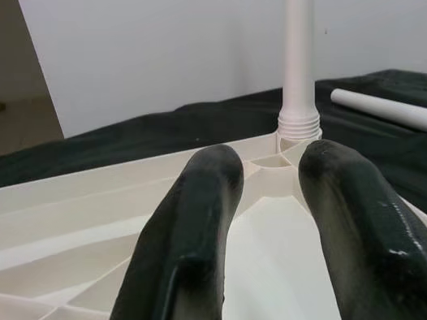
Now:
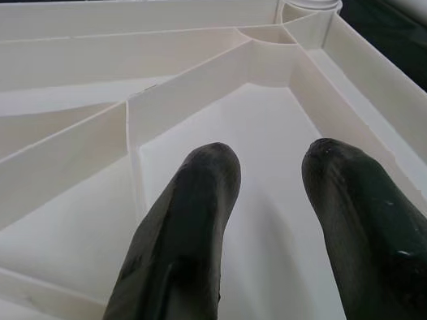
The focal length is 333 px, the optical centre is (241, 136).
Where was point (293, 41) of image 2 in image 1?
[289, 164]
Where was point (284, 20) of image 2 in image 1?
[282, 150]
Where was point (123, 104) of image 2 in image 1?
hidden
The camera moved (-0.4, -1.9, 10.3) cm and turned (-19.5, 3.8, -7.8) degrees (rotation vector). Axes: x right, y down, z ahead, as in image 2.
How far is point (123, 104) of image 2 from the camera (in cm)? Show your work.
Same point in image 1: hidden, so can't triangulate
Depth ~ 15.8 cm
